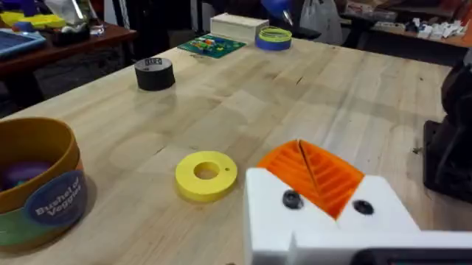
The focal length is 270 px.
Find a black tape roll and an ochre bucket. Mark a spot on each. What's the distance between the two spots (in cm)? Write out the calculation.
Black tape roll: at (155, 72), depth ≈ 59.4 cm
Ochre bucket: at (41, 205), depth ≈ 26.9 cm
Difference across the image ≈ 21.0 cm
Depth difference = 59.4 - 26.9 = 32.5 cm
Total distance = √(difference across the image² + depth difference²) = √(21.0² + 32.5²) = 38.7 cm
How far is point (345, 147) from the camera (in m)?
0.46
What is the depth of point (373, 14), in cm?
163.3
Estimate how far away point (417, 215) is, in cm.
35.2
